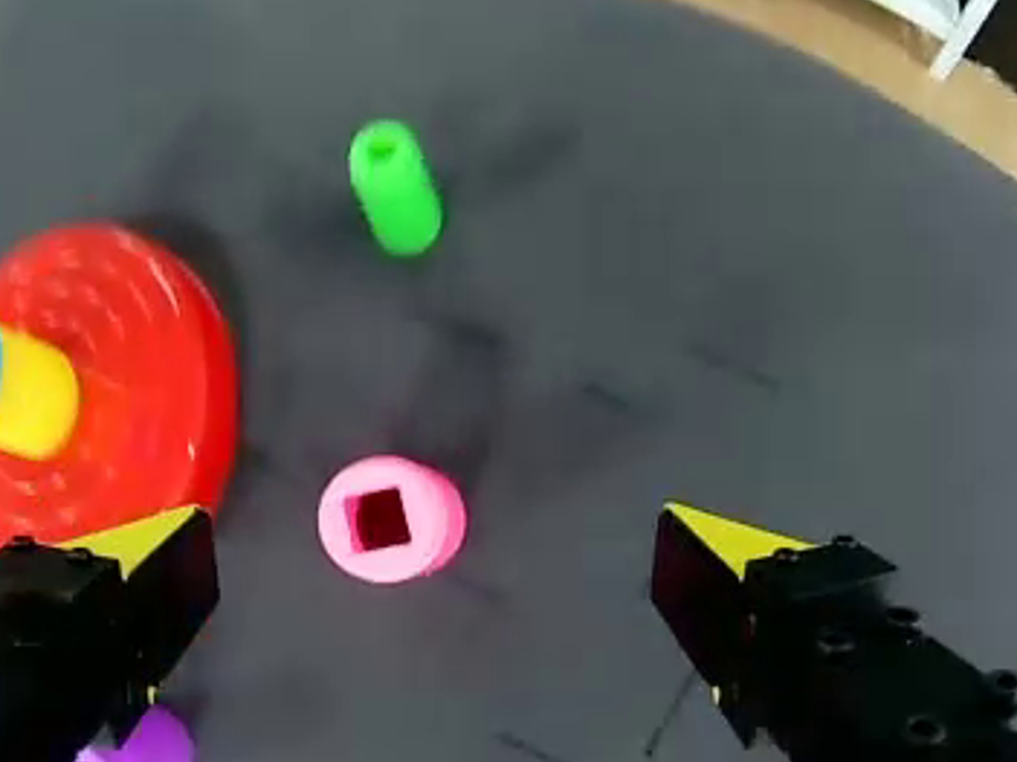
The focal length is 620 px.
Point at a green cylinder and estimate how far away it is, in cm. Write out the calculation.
Pixel: (404, 207)
Opposite edges: (359, 202), (426, 175)
Apparent size = √((426 - 359)² + (202 - 175)²) = 72 px
Actual size ≈ 2.6 cm
Depth = focal length × actual size / apparent size = 620 × 2.6 / 72 = 22.4 cm
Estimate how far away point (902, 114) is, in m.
0.24
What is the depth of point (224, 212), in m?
0.26
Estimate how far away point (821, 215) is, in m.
0.23
